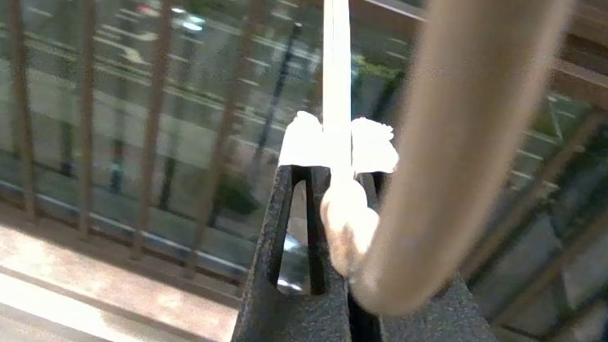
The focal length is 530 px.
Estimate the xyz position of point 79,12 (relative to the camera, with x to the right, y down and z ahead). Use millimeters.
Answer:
(-369, -259, 843)

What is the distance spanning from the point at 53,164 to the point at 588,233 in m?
1.050

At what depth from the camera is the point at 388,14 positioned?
2.247ft

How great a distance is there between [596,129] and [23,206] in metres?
1.211

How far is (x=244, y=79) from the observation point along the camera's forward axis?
33.68 inches

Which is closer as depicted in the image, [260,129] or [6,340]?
[260,129]

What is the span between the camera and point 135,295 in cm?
122.6

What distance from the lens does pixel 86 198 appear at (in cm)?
113.8

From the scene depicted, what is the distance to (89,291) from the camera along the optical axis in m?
1.212

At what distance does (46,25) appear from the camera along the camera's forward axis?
875 mm

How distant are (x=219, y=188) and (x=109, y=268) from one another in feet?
1.345

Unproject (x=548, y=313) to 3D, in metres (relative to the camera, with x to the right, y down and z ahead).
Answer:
(0.486, 0.283, 1.074)

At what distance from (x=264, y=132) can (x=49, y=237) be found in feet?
2.217

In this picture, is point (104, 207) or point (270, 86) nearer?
point (270, 86)

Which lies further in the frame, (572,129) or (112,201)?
(112,201)

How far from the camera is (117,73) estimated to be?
0.913 m

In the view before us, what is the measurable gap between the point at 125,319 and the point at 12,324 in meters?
0.338

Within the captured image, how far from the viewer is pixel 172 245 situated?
1211mm

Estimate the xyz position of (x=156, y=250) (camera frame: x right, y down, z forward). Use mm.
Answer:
(-347, 183, 1226)

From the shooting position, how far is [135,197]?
113.9 centimetres

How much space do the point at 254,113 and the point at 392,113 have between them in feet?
0.780
